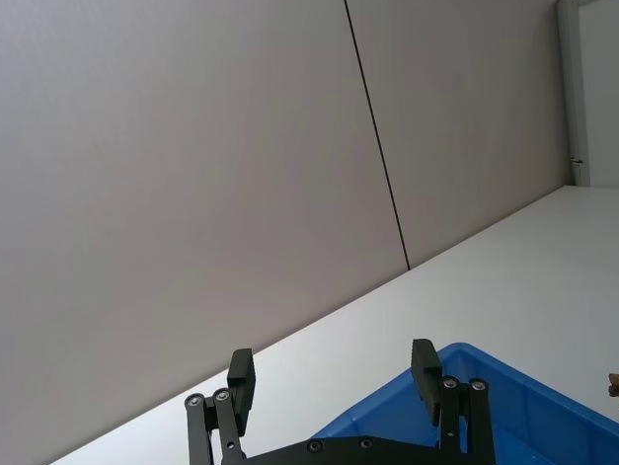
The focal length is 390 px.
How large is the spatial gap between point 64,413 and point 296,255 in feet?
1.112

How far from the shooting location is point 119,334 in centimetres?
46.9

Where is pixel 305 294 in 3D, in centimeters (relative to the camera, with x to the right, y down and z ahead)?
(-0.6, 9.2, 57.8)

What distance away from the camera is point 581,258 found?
0.541 metres

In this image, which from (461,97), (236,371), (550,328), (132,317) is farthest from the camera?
(461,97)

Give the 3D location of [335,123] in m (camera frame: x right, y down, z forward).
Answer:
(0.037, -0.155, 0.554)

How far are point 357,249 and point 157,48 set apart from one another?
15.03 inches

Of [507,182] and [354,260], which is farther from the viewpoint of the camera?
[507,182]

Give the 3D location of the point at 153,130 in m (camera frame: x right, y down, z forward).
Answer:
(-0.184, -0.120, 0.455)

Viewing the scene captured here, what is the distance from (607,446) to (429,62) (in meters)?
0.541

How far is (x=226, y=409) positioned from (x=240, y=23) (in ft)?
1.538

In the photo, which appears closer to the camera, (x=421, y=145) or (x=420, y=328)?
(x=420, y=328)

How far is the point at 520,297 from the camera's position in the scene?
19.68 inches

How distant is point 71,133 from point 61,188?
0.198 feet

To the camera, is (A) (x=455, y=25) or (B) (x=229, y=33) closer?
(B) (x=229, y=33)

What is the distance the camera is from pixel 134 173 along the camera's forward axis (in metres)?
0.453

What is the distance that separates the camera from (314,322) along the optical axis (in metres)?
0.578

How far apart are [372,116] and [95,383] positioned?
1.679 ft

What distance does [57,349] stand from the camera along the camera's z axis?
0.441m

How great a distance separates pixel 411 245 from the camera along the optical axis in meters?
0.650

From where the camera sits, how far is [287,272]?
1.836 feet

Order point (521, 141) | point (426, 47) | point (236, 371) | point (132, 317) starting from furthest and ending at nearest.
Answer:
point (521, 141) → point (426, 47) → point (132, 317) → point (236, 371)

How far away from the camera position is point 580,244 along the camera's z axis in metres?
0.573
